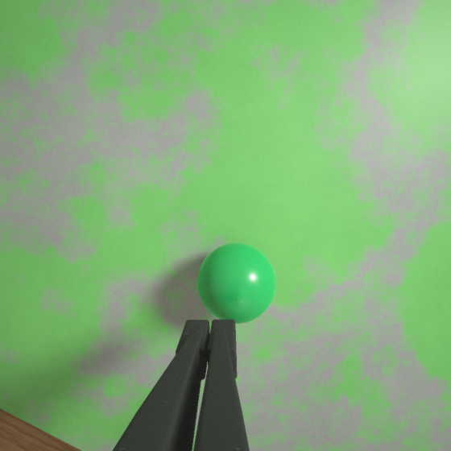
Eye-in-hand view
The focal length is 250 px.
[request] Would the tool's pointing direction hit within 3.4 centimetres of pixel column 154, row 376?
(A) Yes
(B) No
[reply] B
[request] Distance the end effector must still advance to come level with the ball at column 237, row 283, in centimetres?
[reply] 1.3 centimetres
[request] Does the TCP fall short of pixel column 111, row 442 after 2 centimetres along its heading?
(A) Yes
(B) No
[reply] A
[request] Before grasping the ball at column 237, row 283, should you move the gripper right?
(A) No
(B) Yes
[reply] B
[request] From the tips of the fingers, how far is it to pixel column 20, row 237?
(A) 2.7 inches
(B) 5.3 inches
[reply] B
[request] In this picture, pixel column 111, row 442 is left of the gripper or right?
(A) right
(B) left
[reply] B
